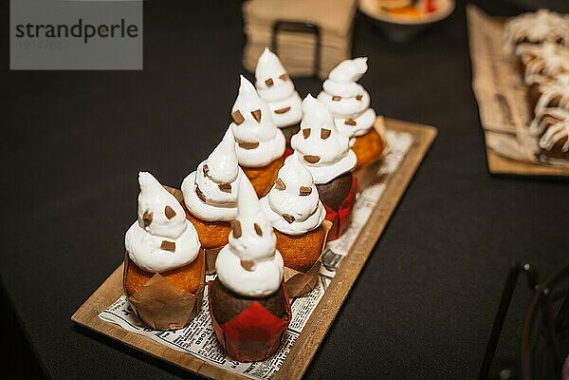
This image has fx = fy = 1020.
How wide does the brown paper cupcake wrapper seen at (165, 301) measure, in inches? Around 2.5 inches across.
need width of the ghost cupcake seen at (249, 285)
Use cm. It measures about 5.5 centimeters.
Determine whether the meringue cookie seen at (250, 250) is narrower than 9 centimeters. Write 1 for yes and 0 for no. 1
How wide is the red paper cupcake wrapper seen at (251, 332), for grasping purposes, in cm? Looks like 5.5 centimeters.
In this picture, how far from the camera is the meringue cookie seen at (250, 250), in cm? 73.1 centimeters or so.
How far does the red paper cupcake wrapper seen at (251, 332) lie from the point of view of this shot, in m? 0.751 meters from the camera.
